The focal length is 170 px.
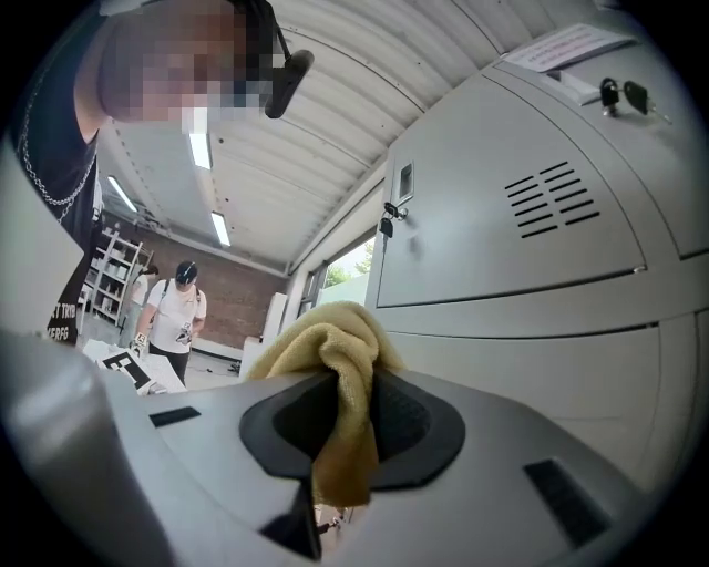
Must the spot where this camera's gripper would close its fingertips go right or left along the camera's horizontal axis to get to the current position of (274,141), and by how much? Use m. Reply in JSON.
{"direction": "left", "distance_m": 0.820}

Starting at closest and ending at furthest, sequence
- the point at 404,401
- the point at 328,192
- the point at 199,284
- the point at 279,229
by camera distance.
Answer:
the point at 404,401 < the point at 328,192 < the point at 279,229 < the point at 199,284

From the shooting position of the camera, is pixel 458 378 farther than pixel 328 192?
No

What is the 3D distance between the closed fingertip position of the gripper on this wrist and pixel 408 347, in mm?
81

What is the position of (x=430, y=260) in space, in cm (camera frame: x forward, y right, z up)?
(17.6, 8.2, 2.3)

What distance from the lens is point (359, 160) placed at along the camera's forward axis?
1462 millimetres

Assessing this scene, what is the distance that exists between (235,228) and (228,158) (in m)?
1.932

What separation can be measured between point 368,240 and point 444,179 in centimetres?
189.0

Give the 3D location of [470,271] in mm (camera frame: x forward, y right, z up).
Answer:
(132, 101, 9)

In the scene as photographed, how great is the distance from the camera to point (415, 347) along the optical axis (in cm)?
15.2

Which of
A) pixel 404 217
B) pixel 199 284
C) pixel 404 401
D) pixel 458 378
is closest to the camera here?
pixel 404 401

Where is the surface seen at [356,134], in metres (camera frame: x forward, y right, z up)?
(1.215, 0.000, 1.316)

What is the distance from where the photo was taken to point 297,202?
218.5 cm

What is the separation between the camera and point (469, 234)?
14.2cm

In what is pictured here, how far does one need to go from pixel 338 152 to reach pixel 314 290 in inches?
102.59

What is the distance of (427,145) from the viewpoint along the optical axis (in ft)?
0.796

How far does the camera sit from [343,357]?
8.9cm

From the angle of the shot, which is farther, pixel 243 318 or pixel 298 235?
pixel 243 318

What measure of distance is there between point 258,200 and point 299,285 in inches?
81.92

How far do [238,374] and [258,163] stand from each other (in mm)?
4053

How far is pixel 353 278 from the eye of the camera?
2075 millimetres

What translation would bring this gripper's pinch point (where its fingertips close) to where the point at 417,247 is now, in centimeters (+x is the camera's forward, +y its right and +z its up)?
(9.4, 8.3, 9.6)

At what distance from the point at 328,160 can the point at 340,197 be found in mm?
555

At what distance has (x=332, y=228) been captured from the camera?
232.6 cm

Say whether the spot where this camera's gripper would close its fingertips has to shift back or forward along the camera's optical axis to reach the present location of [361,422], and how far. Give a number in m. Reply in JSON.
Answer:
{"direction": "back", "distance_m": 0.018}

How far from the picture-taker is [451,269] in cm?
15.0
